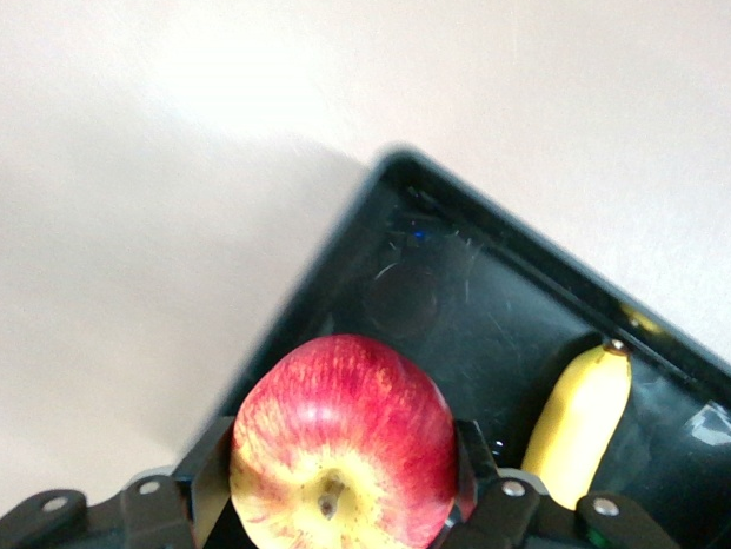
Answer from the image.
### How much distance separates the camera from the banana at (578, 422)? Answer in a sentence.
The banana at (578, 422) sits about 0.262 meters away.

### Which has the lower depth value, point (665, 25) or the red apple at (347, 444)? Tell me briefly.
The red apple at (347, 444), it seems.

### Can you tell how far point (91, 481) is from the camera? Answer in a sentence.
It's about 0.356 meters away.

